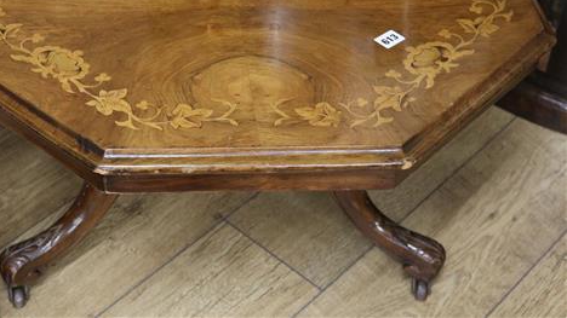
What depth would a depth sensor at the camera report for the walnut table at (225, 23) (metres)? 2.46 m.
